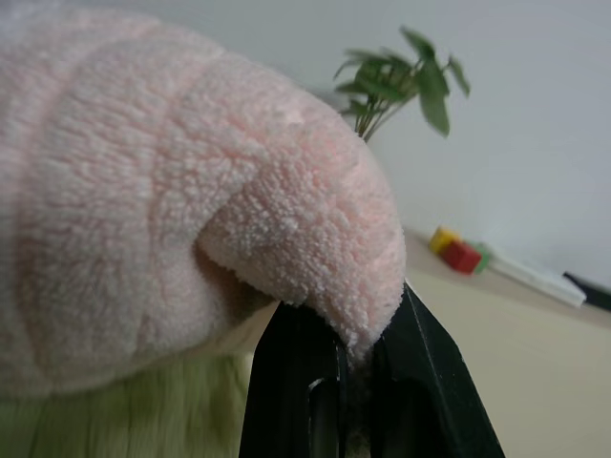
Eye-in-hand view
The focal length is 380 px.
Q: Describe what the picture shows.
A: A soft, light pink cloth is pinched between black gripper fingers, with a green plant, some small colourful blocks and a white pen-like object on a pale surface by a plain wall in the background.
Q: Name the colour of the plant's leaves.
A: Green
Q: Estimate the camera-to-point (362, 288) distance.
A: Roughly 6.2 cm.
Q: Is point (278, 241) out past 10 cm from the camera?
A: no
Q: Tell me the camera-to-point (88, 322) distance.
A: Somewhere near 5.7 cm.
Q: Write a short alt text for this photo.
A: A black gripper holds a fluffy pink cloth above a pale table, with a leafy plant behind.
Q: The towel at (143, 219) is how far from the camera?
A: 5.5 cm from the camera.
